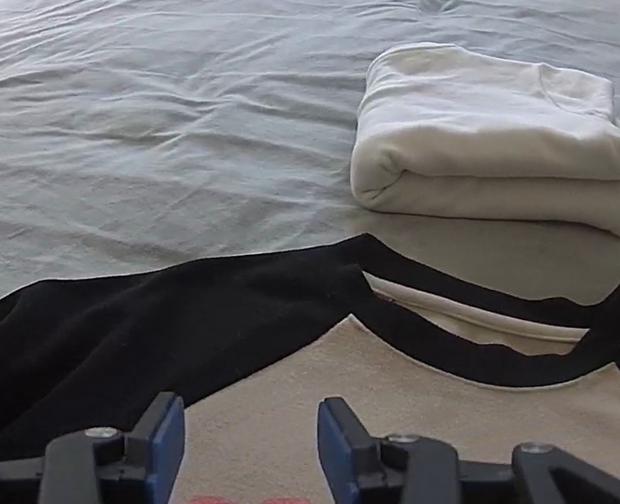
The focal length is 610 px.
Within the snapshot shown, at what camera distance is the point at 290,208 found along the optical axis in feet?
1.175

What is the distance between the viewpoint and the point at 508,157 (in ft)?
1.082

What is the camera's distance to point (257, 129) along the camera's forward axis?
1.426ft

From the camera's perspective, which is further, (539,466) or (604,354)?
(604,354)

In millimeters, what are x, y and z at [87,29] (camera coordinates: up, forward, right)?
(263, 647, -256)

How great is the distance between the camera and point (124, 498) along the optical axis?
89 mm

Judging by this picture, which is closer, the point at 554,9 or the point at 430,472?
the point at 430,472

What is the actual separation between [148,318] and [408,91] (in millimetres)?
236

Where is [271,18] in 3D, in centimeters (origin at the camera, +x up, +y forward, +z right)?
(26.1, 64.4, -3.9)

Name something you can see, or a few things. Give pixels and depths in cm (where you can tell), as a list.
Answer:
- cream sweatshirt (308, 398)
- folded white garment (496, 140): 33.1 cm

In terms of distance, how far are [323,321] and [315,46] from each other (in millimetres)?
369

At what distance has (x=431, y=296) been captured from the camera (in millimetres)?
287

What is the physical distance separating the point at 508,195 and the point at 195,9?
50.3cm

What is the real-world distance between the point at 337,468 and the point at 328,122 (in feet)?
1.197

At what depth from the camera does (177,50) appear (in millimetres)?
574

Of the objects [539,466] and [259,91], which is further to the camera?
[259,91]

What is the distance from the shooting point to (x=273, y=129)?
436 millimetres

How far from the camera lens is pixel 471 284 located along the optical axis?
0.299m
